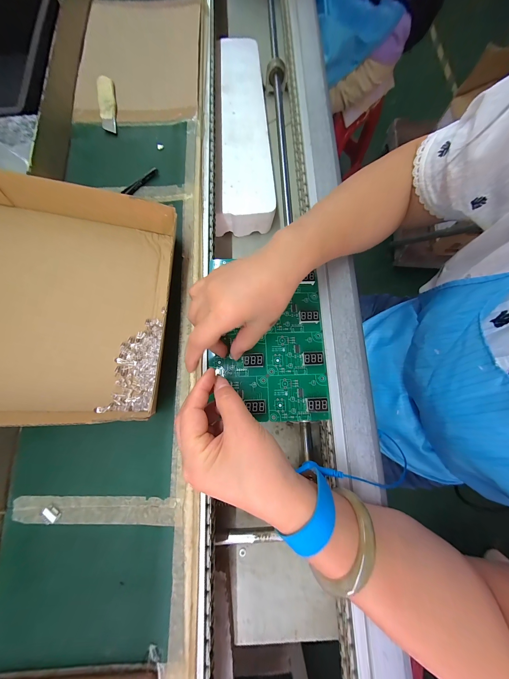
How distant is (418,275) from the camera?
1.095m

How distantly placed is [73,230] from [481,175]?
0.406 m

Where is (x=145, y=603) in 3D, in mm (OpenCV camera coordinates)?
(-99, 240, 208)

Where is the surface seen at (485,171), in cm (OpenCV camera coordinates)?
(19.2, -14.0, 19.0)

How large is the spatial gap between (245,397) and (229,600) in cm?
27.6

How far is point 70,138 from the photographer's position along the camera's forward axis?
0.338m

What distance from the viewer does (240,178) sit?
1.305 feet

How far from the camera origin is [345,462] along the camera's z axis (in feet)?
0.803

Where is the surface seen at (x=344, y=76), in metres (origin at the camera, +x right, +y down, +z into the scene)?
(0.245, -0.720, 0.626)

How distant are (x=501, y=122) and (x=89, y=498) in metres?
0.488

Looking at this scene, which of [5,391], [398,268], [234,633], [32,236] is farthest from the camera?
[398,268]

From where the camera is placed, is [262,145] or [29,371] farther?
[262,145]

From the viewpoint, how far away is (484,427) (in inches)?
7.31

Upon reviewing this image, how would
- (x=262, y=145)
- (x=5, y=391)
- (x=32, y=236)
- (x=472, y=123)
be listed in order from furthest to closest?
(x=262, y=145) > (x=32, y=236) > (x=5, y=391) > (x=472, y=123)

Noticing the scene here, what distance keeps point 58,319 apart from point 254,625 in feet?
1.503

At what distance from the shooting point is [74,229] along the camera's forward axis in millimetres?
264

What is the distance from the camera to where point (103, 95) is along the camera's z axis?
0.343 metres

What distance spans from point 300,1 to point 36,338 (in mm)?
766

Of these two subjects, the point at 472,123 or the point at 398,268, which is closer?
the point at 472,123

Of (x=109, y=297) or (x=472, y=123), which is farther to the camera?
(x=109, y=297)

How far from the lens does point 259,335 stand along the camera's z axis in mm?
232

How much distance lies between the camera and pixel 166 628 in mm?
207

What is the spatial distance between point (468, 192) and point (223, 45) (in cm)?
59.0
